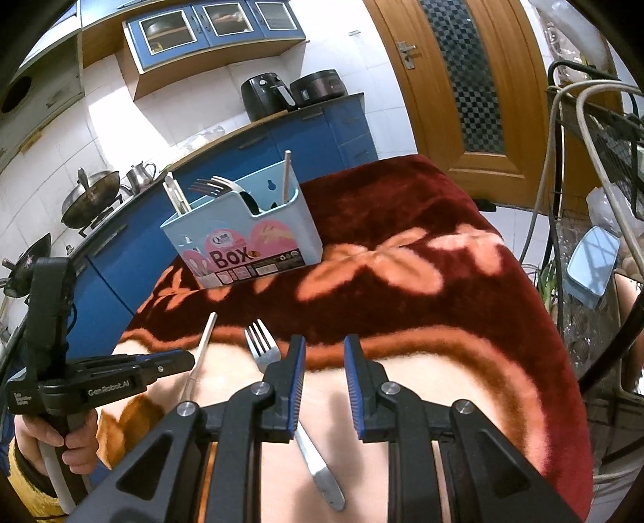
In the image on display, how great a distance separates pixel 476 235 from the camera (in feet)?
0.70

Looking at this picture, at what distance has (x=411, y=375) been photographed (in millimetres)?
141

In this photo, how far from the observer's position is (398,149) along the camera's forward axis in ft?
4.48

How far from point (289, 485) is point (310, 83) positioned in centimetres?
158.3

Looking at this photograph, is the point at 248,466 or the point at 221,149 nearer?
the point at 248,466

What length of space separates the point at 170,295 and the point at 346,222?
31.2cm

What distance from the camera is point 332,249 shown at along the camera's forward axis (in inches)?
12.40

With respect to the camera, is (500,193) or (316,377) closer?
(316,377)

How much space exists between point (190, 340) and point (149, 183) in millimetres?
1061

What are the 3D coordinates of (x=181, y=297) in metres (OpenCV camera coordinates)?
(-0.213, 0.028, 0.328)

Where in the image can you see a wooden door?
(463, 81)

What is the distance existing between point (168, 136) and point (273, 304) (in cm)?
130.3

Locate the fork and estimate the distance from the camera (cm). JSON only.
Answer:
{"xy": [266, 349], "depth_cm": 19.8}

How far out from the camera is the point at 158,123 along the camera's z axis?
884 mm

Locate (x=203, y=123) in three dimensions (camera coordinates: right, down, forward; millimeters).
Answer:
(-675, -883, 1073)

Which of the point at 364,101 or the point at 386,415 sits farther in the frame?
the point at 364,101

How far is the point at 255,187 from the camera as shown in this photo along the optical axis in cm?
28.7

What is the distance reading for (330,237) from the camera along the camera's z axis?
32.5 centimetres

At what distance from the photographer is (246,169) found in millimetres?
866
